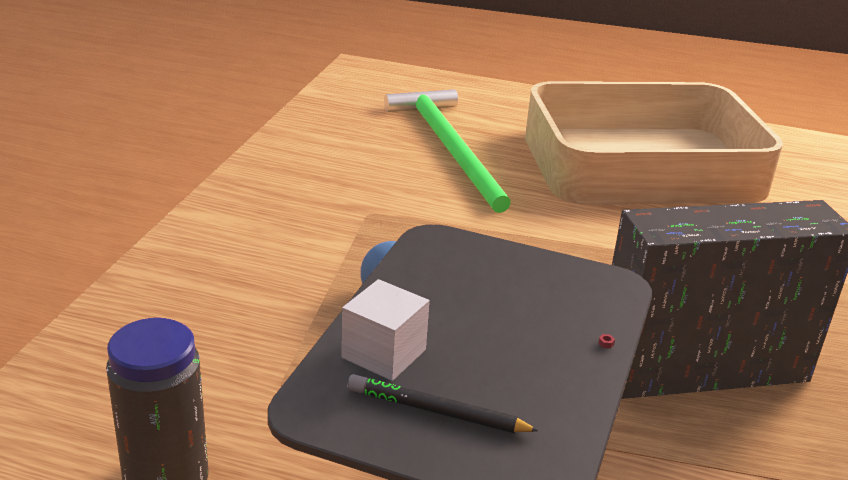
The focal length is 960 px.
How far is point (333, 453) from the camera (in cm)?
56.7
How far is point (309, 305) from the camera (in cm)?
101.7
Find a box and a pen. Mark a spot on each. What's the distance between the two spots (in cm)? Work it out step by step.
Box: at (732, 293), depth ≈ 87.1 cm
Pen: at (438, 404), depth ≈ 59.5 cm
Offset across the image ≈ 27.5 cm
Depth offset = 87.1 - 59.5 = 27.6 cm
Straight-line distance = √(offset across the image² + depth offset²) = √(27.5² + 27.6²) = 39.0 cm
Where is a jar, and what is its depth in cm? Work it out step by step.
Pixel: (157, 401)
Edge pixels: (111, 404), (202, 396)
Apparent size = √((202 - 111)² + (404 - 396)²) = 91 px
Physical size ≈ 6.7 cm
Distance from the camera = focal length · physical size / apparent size = 960 · 6.7 / 91 = 70.7 cm
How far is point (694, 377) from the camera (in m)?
0.917
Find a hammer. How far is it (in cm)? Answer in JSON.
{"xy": [450, 139], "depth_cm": 133.2}
